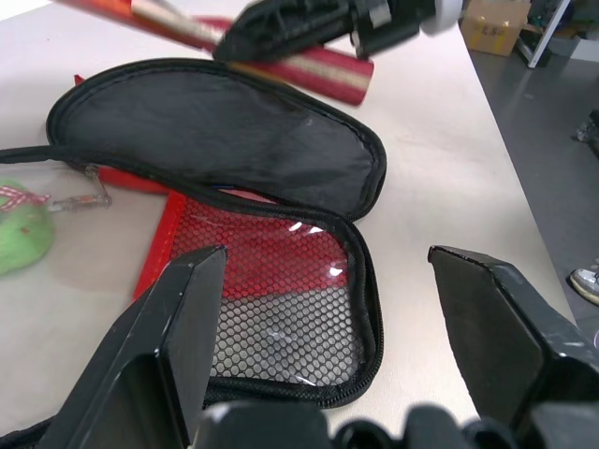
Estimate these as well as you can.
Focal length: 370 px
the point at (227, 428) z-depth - 5.0 centimetres
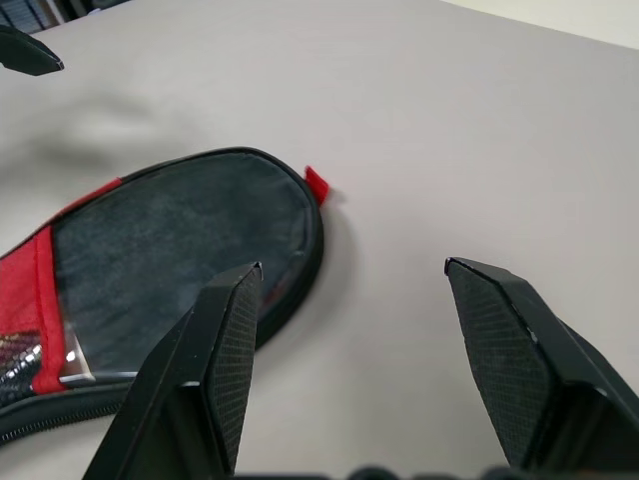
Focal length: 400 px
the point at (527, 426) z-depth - 6.6 centimetres
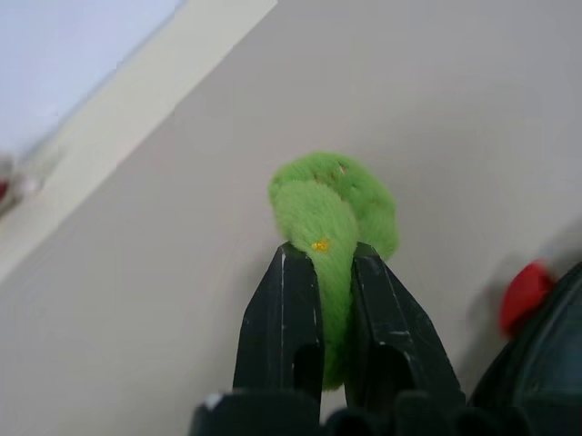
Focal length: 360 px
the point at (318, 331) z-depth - 6.3 centimetres
